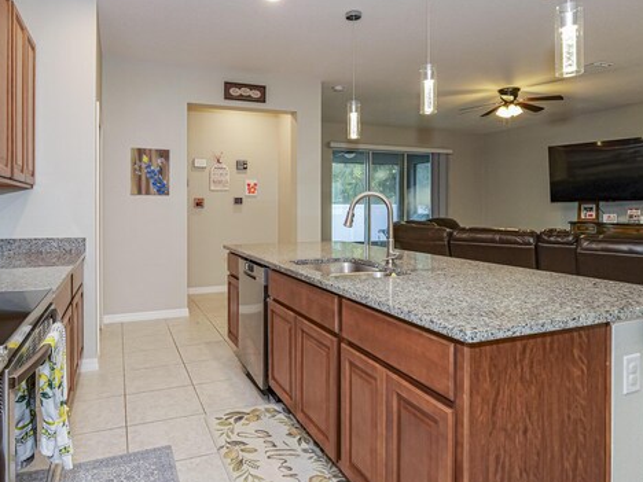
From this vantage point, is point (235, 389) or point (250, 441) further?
point (235, 389)

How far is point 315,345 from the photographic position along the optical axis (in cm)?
197

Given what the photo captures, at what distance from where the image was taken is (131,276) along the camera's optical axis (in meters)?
4.43

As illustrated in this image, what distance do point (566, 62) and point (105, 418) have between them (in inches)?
111

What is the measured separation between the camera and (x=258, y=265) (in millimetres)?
2645

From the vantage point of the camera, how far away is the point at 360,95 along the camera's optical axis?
616cm

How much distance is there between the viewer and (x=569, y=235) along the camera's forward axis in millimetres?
3993

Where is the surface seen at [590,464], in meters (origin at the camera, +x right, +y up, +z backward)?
(0.76, -0.64, -1.36)

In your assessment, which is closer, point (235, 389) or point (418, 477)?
point (418, 477)

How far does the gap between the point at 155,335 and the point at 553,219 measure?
279 inches

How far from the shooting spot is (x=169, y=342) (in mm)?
3761

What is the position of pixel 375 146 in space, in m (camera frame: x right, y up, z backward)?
(0.97, 1.73, -8.35)

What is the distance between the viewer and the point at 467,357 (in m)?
1.14

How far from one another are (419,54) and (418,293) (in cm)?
369

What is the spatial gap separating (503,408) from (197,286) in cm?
523

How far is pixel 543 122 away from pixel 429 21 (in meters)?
5.47

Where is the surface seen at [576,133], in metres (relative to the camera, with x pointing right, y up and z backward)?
(4.19, 1.78, -7.85)

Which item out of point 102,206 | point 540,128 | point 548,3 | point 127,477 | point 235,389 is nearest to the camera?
point 127,477

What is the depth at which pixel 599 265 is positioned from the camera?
3735 millimetres

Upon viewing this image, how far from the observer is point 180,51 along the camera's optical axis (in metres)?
4.22

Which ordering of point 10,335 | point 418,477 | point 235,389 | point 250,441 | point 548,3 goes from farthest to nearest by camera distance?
point 548,3 > point 235,389 > point 250,441 > point 418,477 > point 10,335

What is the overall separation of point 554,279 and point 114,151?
157 inches

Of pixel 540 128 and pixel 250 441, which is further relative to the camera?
pixel 540 128
